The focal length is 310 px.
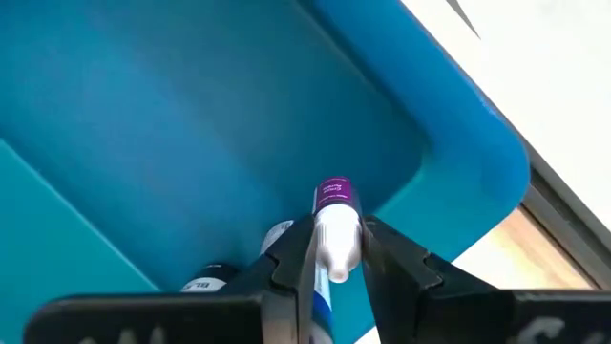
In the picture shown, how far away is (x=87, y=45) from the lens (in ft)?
0.522

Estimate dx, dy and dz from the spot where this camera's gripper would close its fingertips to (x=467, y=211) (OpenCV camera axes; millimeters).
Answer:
(47, -4, 3)

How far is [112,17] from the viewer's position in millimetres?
157

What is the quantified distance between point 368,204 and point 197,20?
0.427 feet

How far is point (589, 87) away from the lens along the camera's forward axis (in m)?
0.159

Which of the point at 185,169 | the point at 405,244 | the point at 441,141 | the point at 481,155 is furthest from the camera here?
the point at 185,169

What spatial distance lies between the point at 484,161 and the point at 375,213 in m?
0.069

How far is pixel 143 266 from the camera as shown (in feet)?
0.574

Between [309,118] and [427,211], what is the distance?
0.074 meters

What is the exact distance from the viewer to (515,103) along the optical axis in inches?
6.27

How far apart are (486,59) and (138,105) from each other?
0.183m

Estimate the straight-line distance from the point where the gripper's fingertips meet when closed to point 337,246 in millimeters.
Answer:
15

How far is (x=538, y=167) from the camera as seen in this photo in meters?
0.153

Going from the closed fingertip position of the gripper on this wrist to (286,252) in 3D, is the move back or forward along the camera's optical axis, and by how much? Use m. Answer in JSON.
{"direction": "back", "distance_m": 0.035}

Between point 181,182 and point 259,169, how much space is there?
0.141 feet

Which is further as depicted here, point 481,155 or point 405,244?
point 481,155

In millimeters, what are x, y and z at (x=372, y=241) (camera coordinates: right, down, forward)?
(18, 19, 86)

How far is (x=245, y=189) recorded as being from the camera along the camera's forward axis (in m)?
0.168

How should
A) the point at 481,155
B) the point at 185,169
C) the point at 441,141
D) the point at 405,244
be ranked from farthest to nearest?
the point at 185,169 → the point at 441,141 → the point at 481,155 → the point at 405,244

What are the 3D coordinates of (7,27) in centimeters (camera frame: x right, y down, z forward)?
(-15.5, -7.5, 15.8)

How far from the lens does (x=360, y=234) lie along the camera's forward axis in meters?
0.099

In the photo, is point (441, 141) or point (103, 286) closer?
point (441, 141)

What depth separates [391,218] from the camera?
0.160m

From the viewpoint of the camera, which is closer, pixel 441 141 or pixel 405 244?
pixel 405 244

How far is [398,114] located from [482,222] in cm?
7.4

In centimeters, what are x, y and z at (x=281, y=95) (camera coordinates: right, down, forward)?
(-1.5, -4.0, 16.1)

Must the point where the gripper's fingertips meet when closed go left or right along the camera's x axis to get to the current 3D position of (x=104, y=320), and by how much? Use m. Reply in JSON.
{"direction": "left", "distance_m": 0.034}
